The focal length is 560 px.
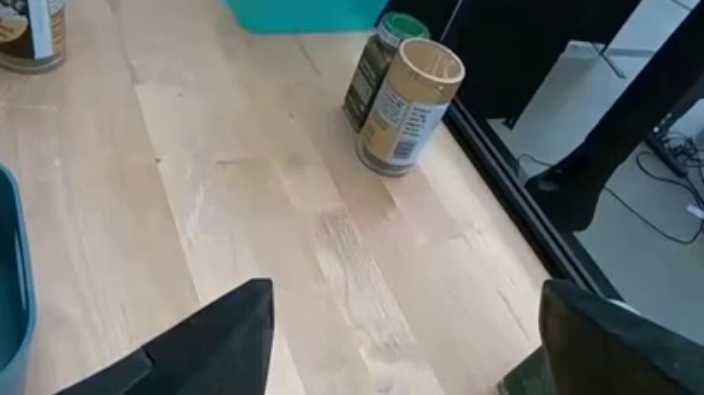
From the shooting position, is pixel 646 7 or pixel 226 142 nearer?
pixel 226 142

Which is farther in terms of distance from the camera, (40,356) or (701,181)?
(701,181)

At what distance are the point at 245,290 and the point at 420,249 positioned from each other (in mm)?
375

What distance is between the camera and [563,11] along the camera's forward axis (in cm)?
182.9

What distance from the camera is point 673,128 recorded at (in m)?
2.66

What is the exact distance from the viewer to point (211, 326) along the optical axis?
0.08m

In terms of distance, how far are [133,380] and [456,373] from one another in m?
0.36

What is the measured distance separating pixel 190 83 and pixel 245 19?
0.12 meters

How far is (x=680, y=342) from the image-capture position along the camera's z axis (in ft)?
0.25

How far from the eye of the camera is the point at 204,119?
0.49m

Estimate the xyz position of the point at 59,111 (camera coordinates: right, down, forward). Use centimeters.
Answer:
(-23.2, -6.8, 44.2)

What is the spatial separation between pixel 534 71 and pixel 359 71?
1.66 m

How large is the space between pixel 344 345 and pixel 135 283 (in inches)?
5.71

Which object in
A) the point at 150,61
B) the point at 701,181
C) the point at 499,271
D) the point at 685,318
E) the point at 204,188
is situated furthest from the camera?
the point at 701,181

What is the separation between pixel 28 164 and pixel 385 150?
278mm

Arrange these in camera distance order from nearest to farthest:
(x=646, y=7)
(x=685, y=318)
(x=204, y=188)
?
(x=204, y=188) < (x=685, y=318) < (x=646, y=7)

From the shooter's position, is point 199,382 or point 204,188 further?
point 204,188

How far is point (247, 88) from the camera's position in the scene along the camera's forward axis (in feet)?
1.75

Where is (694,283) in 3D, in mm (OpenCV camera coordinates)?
(1204, 304, 1947)

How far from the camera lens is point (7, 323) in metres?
0.32

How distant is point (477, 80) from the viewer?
194.0 cm

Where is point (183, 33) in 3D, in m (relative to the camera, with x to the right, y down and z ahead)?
(-0.169, -0.164, 0.561)

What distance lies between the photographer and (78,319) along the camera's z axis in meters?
0.34
